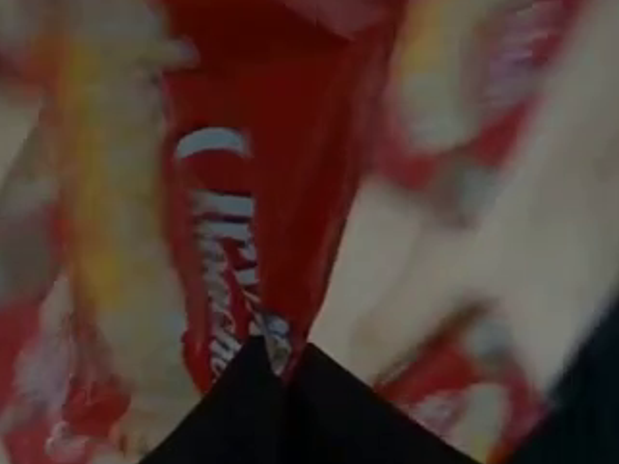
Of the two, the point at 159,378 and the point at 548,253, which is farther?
the point at 548,253

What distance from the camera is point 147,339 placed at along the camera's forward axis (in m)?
0.265

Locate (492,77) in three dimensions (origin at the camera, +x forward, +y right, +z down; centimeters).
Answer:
(32.4, 8.8, -7.5)

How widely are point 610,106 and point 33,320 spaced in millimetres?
318

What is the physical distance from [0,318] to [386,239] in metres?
0.183

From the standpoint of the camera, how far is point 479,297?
0.352m

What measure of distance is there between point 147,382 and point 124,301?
0.132 feet

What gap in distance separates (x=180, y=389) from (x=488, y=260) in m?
0.179

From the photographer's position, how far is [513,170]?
34.3 cm

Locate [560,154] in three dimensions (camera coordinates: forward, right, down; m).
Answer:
(0.355, 0.132, -0.041)

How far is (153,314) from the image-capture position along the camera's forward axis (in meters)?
0.263

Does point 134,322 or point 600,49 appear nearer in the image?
point 134,322

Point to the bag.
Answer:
(224,201)

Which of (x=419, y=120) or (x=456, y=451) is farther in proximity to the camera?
(x=419, y=120)

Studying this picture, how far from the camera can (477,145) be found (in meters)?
0.329

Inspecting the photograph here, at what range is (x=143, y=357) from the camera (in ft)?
0.875

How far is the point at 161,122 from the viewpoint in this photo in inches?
9.58

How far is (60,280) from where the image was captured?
24.7 centimetres
